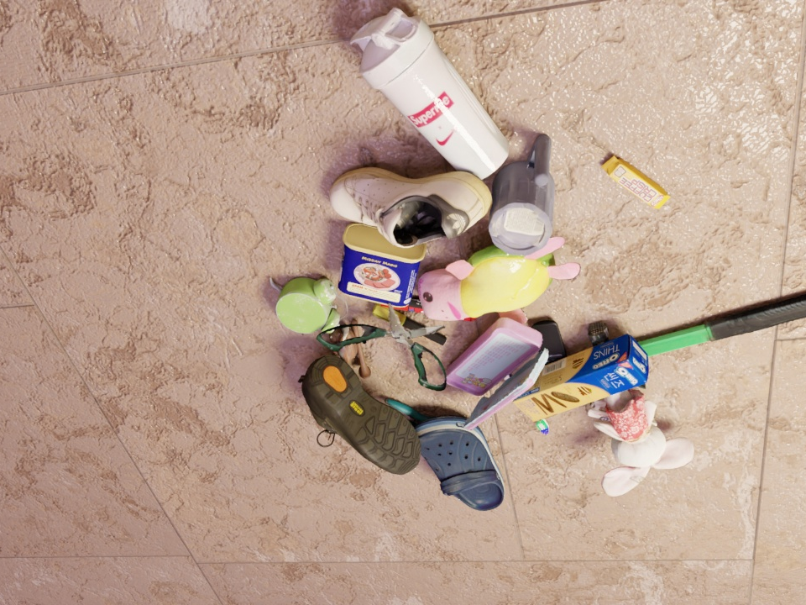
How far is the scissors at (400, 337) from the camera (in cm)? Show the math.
Opposite edges: (317, 335), (446, 386)
Real span across the line of sight ≈ 21.3 cm
Apparent span = √((446 - 317)² + (386 - 335)²) = 139 px
Focal length ≈ 770 px
Distance = focal length · real span / apparent span = 770 · 21.3 / 139 = 118.0 cm
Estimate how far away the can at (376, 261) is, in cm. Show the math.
Opposite edges: (342, 235), (423, 259)
Real span across the line of sight ≈ 12.0 cm
Apparent span = √((423 - 342)² + (259 - 235)²) = 84 px
Distance = focal length · real span / apparent span = 770 · 12.0 / 84 = 110.0 cm
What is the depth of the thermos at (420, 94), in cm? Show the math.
Opposite edges: (372, 19), (484, 178)
Real span across the line of sight ≈ 23.1 cm
Apparent span = √((484 - 372)² + (178 - 19)²) = 194 px
Distance = focal length · real span / apparent span = 770 · 23.1 / 194 = 91.7 cm
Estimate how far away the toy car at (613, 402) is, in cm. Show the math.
Opposite edges: (589, 405), (655, 407)
Real span across the line of sight ≈ 10.5 cm
Apparent span = √((655 - 589)² + (407 - 405)²) = 66 px
Distance = focal length · real span / apparent span = 770 · 10.5 / 66 = 122.5 cm
